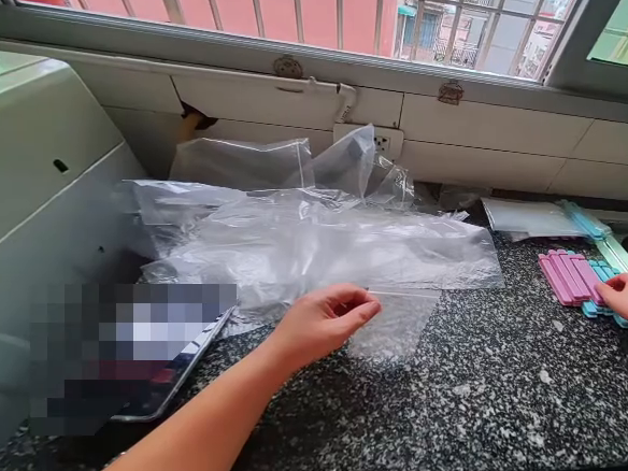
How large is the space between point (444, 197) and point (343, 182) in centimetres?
19.0

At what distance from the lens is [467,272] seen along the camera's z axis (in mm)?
432

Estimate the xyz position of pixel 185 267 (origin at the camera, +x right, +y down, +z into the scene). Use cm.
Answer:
(-14.2, 5.2, 46.8)

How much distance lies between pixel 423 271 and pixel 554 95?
18.23 inches

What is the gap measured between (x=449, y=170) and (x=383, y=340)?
1.553 feet

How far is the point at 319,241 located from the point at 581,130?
0.547m

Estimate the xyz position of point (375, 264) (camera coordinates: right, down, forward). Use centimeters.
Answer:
(8.3, 5.3, 47.0)

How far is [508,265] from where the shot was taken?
450mm

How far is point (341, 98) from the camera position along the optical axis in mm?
561

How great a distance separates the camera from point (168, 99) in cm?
64.4

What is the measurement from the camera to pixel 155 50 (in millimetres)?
580

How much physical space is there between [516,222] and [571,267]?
0.139 m

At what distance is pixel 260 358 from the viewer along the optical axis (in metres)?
0.280

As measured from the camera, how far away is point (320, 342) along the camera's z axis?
281mm

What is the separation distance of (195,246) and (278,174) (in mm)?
204

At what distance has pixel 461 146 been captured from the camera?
2.000ft

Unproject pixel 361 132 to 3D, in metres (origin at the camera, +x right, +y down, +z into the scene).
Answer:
(0.068, -0.189, 0.487)

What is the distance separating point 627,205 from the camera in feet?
2.065
